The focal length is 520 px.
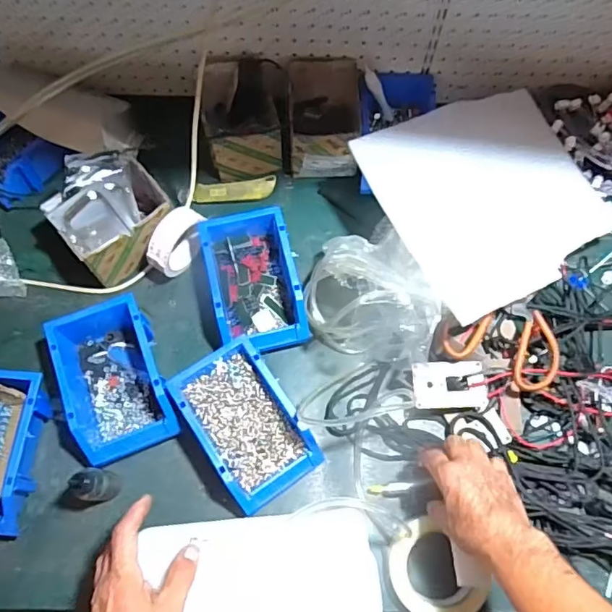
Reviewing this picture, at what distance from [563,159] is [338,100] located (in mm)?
356

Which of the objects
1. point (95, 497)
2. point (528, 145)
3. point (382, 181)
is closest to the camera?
point (95, 497)

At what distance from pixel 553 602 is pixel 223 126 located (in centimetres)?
73.7

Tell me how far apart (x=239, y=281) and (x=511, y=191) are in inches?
15.68

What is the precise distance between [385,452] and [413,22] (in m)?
0.587

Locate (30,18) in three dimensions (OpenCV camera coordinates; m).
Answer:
(-0.384, -0.401, 0.729)

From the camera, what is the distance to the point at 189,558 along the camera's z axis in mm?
499

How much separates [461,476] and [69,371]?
48.4cm

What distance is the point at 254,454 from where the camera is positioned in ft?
2.100

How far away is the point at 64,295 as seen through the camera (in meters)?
0.764

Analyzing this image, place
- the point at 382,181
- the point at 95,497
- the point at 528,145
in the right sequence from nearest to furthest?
the point at 95,497 → the point at 382,181 → the point at 528,145

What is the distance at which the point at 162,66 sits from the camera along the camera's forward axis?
0.812 metres

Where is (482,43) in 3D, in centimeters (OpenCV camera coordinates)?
(25.6, -37.9, 75.6)

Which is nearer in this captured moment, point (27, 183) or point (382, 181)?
point (382, 181)

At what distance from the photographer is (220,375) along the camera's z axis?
661 mm

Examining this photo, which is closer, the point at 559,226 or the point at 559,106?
the point at 559,226

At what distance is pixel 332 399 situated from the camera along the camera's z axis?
0.703m

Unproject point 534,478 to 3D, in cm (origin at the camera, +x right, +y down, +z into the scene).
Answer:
(28.0, 21.2, 64.2)

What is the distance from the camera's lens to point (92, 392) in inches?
27.23

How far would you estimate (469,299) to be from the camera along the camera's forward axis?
0.637m

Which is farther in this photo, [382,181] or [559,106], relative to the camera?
[559,106]

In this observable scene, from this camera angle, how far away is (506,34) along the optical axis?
2.437 feet

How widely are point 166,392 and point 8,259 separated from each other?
32.3cm
